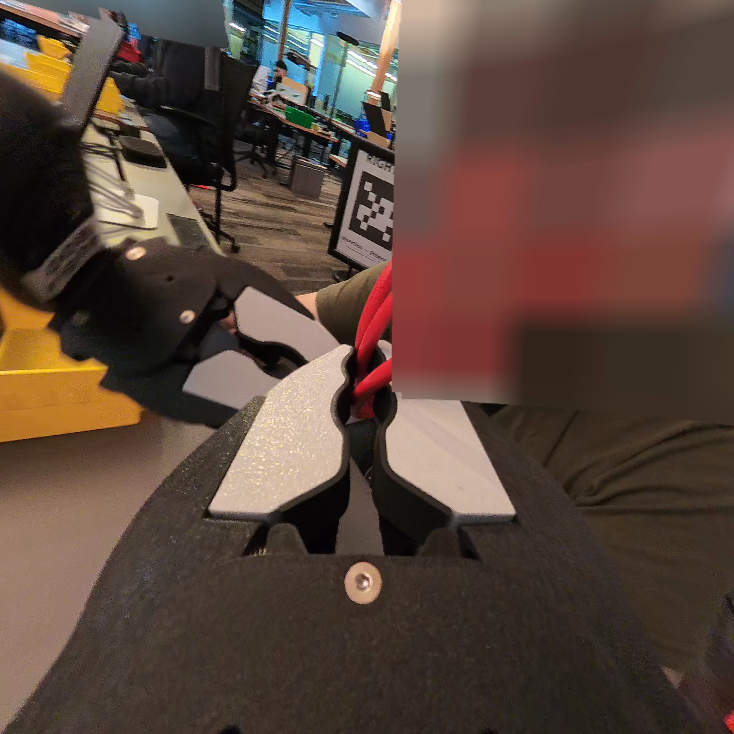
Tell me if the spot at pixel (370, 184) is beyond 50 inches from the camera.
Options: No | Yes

No

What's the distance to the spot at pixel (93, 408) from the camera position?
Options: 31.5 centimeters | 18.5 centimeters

31.5 centimeters

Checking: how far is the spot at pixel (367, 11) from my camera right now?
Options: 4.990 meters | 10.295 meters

4.990 meters

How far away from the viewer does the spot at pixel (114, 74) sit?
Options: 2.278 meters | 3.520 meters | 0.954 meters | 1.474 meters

1.474 meters

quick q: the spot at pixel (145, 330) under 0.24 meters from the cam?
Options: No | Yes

Yes

